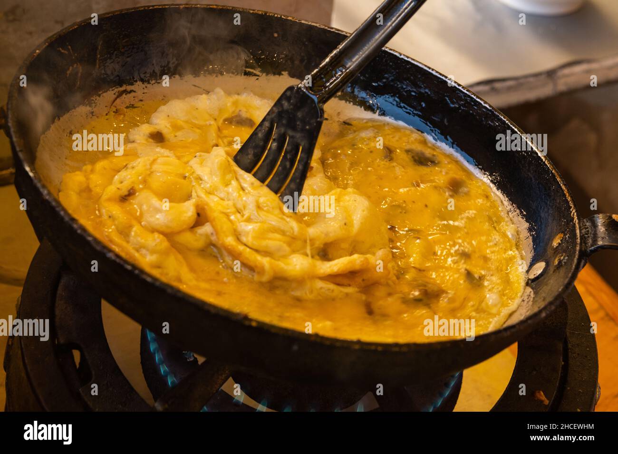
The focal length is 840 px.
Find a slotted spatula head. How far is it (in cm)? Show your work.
Pixel: (284, 143)
Opposite edges: (265, 184), (305, 90)
Size in the image = √((305 − 265)² + (184 − 90)²) = 102 px
Real size ≈ 6.0 cm
Distance = focal length × real size / size in the image = 840 × 6.0 / 102 = 49.4 cm
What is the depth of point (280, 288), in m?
0.46
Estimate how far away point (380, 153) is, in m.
0.57
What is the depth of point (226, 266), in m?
0.46
